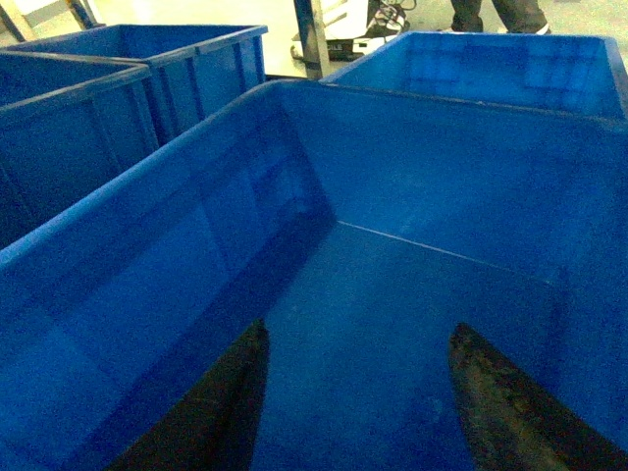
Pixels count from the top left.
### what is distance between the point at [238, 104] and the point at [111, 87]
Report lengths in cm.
29 centimeters.

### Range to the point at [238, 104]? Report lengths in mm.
353 millimeters.

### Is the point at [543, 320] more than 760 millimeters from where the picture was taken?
No.

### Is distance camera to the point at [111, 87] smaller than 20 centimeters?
No.

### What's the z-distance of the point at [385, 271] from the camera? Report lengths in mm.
408 millimeters.

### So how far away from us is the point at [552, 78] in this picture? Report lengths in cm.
65 centimeters.

